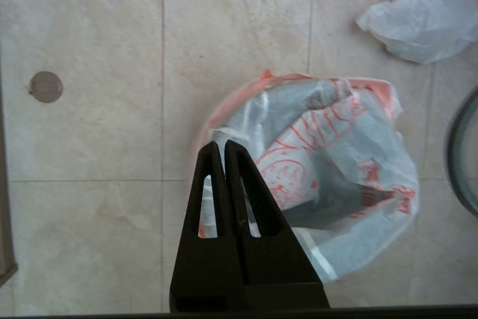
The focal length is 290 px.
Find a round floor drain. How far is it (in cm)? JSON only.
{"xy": [45, 87], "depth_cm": 55.9}
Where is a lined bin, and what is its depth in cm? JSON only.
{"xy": [304, 213], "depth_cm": 43.4}
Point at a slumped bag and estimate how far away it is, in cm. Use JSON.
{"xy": [424, 26], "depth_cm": 55.2}
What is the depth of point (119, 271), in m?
0.62
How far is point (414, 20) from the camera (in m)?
0.55
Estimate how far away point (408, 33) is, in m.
0.56
